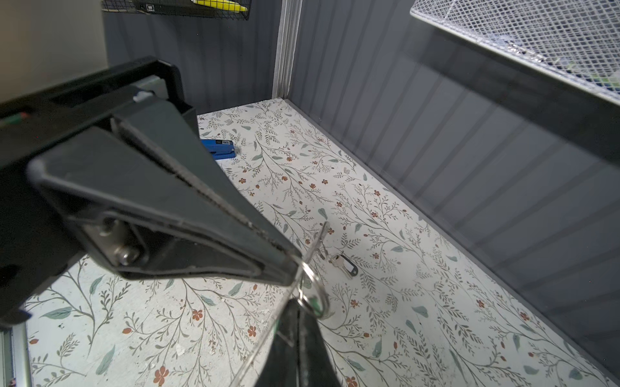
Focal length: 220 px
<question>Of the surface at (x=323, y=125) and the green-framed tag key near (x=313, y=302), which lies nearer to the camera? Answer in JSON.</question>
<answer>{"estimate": "green-framed tag key near (x=313, y=302)"}</answer>
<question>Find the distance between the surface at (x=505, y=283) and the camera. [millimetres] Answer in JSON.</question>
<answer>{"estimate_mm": 509}</answer>
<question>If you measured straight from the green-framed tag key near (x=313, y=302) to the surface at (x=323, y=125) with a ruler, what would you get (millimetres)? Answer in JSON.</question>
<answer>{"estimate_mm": 742}</answer>
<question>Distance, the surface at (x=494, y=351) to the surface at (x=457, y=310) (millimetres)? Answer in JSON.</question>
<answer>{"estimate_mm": 73}</answer>
